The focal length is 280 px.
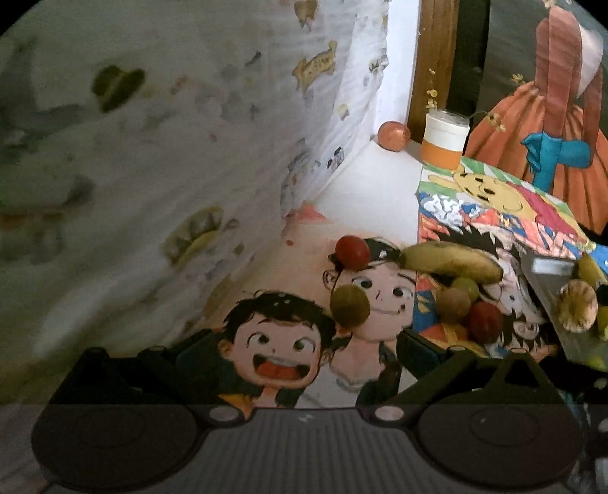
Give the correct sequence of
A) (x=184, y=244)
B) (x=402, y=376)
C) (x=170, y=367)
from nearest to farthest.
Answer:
(x=170, y=367) < (x=184, y=244) < (x=402, y=376)

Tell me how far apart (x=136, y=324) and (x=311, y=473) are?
8.8cm

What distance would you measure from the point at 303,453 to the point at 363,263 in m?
0.201

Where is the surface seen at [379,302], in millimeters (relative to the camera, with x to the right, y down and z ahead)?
(59, 32, 219)

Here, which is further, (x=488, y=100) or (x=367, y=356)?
(x=488, y=100)

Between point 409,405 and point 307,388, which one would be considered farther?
point 307,388

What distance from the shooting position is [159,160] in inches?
3.31

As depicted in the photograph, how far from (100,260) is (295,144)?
14.5cm

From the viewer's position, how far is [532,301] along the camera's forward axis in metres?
0.222

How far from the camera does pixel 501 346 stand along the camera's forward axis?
0.184 metres

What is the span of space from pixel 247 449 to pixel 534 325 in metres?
0.276

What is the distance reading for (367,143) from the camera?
1.674ft

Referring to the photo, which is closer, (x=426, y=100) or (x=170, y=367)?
(x=170, y=367)

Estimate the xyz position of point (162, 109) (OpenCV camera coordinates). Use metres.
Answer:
(-0.049, -0.052, 0.076)

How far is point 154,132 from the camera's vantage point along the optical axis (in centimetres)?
7.7

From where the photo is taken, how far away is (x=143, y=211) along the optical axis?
8.6 cm

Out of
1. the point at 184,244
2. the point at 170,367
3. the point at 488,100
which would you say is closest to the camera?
the point at 170,367

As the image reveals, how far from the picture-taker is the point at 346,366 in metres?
0.175

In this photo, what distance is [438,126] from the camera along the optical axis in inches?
16.34

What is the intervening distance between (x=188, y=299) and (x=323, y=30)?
190 mm

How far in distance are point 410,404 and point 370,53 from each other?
0.350m

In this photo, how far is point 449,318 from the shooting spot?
0.641 ft

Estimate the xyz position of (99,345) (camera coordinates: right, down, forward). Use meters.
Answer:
(-0.075, 0.030, 0.079)
